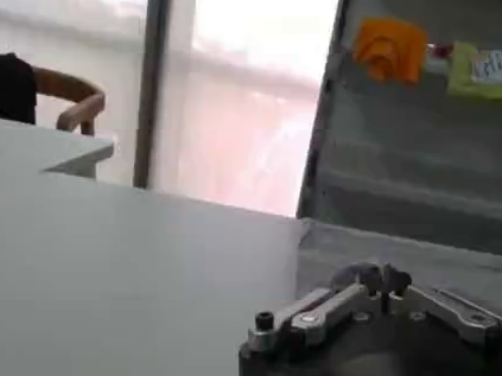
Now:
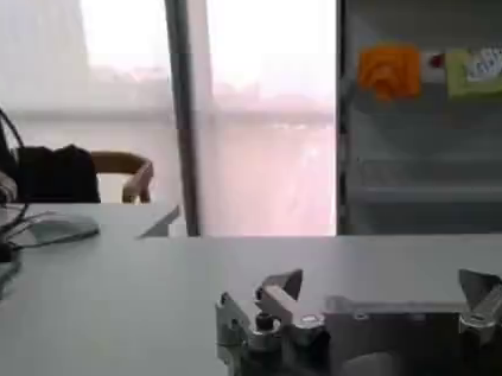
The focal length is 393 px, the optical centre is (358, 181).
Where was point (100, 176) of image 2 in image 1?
[40, 96]
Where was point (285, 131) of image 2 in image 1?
[263, 95]
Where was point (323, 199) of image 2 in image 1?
[289, 177]
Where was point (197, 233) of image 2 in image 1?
[144, 184]
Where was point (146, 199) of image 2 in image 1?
[88, 133]
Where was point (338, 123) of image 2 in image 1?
[321, 102]
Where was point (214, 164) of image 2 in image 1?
[178, 114]
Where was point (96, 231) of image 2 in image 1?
out of view
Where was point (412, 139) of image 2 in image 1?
[396, 132]
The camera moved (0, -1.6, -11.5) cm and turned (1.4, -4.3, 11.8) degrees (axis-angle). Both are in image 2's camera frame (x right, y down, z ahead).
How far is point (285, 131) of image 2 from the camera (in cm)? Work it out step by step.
Match in image 1: (263, 95)
Lens distortion: small
With the camera's turn undone = (263, 95) rotated by (-1.4, 4.3, -11.8) degrees = (280, 124)
Shift in y = 124 − 131 = -7 px, too small to triangulate
Depth by eye ≈ 176.3 cm
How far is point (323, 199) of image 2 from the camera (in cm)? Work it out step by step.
Match in image 1: (289, 177)
Lens distortion: small
With the camera's turn undone = (289, 177) rotated by (-1.4, 4.3, -11.8) degrees = (320, 198)
Shift in x = 320 − 323 = -3 px, too small to triangulate
Depth by eye ≈ 183.9 cm
